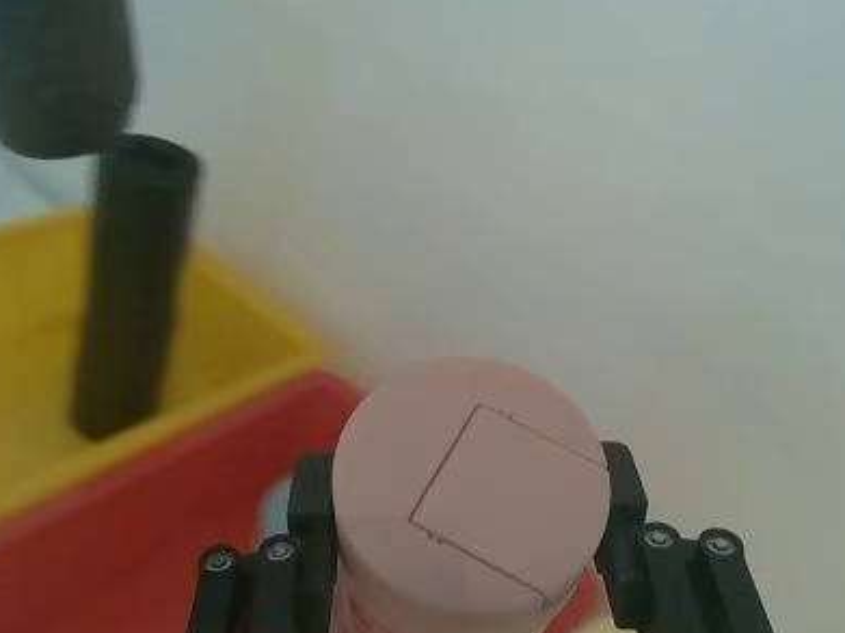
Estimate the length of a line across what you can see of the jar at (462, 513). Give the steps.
True size ≈ 4.8 cm
Edges: (335, 506), (603, 522)
Apparent size = √((603 − 335)² + (522 − 506)²) = 268 px
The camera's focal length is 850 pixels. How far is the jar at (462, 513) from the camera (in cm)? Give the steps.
Depth = focal length × true size ÷ apparent size = 850 × 4.8 ÷ 268 = 15.2 cm
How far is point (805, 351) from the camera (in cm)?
32.4
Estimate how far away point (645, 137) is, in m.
0.345
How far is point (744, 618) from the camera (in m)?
0.135
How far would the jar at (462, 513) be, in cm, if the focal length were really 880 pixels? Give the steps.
Depth = focal length × true size ÷ apparent size = 880 × 4.8 ÷ 268 = 15.8 cm
